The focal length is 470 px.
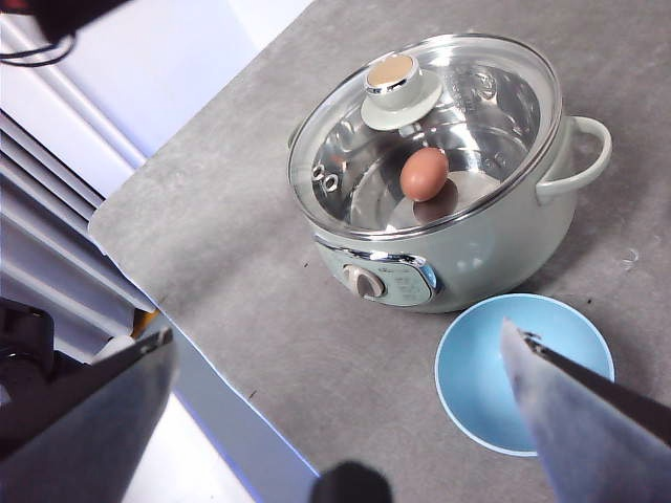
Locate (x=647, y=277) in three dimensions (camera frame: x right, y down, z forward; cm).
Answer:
(24.8, 2.2, 38.8)

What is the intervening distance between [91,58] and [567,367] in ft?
4.788

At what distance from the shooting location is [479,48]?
412mm

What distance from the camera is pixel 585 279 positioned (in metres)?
0.408

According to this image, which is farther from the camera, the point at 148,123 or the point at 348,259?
the point at 148,123

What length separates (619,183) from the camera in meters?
0.446

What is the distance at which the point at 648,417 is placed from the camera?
0.284ft

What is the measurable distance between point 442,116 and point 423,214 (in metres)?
0.098

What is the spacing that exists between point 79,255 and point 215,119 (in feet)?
2.984

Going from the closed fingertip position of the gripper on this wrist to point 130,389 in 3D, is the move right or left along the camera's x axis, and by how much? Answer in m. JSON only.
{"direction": "left", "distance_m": 0.046}

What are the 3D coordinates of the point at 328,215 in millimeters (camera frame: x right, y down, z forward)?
(-13, -29, 398)

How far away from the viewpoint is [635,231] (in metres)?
0.413

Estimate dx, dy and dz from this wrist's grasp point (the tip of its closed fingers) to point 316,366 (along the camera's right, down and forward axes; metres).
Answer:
(-0.027, 0.089, 0.332)

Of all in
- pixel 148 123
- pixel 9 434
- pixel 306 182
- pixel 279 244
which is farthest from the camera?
pixel 148 123

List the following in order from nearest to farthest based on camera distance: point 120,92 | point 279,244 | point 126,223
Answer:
point 279,244 → point 126,223 → point 120,92

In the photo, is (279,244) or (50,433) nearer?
(50,433)

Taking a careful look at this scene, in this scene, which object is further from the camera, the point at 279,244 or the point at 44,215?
the point at 44,215

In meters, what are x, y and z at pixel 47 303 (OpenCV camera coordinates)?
(-0.886, 0.159, 1.422)

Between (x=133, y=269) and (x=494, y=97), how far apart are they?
1.738 feet

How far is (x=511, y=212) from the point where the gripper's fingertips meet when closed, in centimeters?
24.4

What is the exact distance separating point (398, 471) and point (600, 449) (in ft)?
1.042

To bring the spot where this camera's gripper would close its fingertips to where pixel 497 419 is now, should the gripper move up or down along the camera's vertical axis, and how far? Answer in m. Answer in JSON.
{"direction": "down", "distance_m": 0.103}

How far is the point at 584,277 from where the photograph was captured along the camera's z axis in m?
0.409

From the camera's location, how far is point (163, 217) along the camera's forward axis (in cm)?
72.4

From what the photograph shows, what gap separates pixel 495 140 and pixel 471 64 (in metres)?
0.078

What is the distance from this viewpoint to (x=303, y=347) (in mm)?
486

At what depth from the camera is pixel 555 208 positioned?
1.204ft
